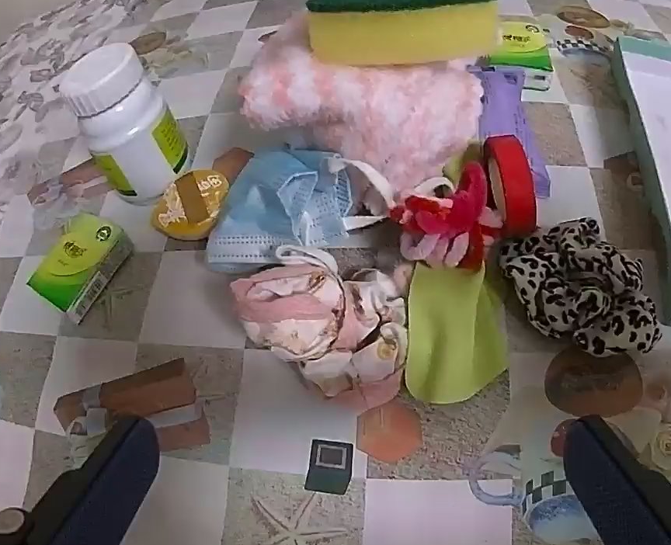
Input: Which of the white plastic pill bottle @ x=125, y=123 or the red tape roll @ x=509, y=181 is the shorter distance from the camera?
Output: red tape roll
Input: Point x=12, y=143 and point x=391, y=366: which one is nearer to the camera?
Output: point x=391, y=366
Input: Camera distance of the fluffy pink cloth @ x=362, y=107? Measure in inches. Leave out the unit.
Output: 7.2
